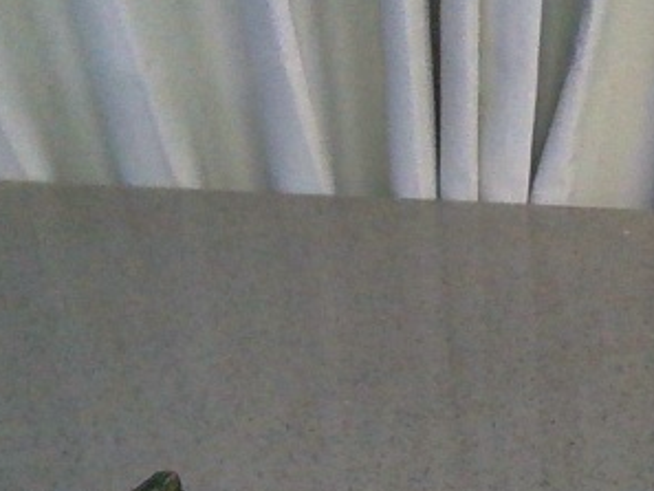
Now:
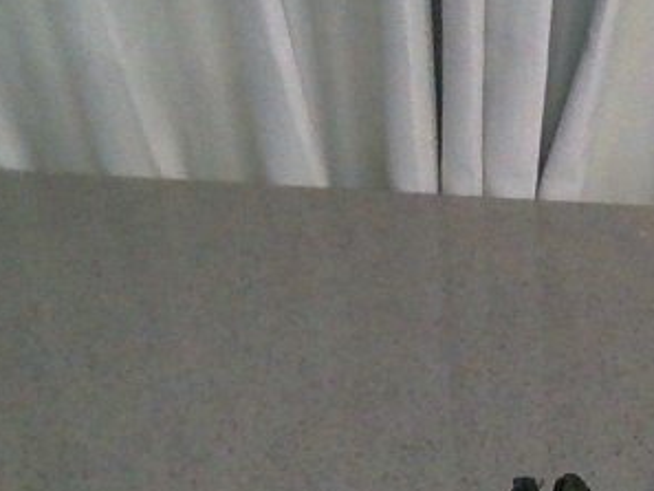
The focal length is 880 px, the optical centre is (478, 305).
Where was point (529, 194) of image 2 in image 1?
[521, 199]
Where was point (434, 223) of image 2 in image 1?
[433, 225]
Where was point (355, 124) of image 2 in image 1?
[359, 135]
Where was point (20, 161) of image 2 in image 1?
[45, 174]
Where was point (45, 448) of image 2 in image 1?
[78, 418]
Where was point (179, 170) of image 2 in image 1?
[194, 181]
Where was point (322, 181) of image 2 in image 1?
[328, 190]
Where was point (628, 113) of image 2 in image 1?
[612, 122]
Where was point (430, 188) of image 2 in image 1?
[429, 194]
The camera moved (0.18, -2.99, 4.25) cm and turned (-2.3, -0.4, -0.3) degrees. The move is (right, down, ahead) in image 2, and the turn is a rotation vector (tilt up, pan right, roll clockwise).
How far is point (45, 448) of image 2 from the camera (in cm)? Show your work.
Same point in image 1: (78, 418)
Lens distortion: small
Without the rotation = (78, 418) rotated by (2.3, 0.4, 0.3) degrees = (87, 380)
Disparity in y = 380 − 448 = -68 px
Pixels from centre = 380 − 305 = 75 px
Depth = (focal length × move down − pixels from centre × move ahead) / disparity = (880 × (-2.99) − 75 × 4.25) / (-68) = (-2631.2 − 318.75) / (-68) = -2949.95 / (-68) = 43.4 cm
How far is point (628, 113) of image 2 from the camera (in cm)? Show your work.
Same point in image 1: (612, 122)
Lens distortion: small
Without the rotation = (612, 122) rotated by (2.3, 0.4, 0.3) degrees = (621, 85)
Disparity in y = 85 − 113 = -28 px
Pixels from centre = 85 − 305 = -220 px
Depth = (focal length × move down − pixels from centre × move ahead) / disparity = (880 × (-2.99) − (-220) × 4.25) / (-28) = (-2631.2 − (-935)) / (-28) = -1696.2 / (-28) = 60.6 cm
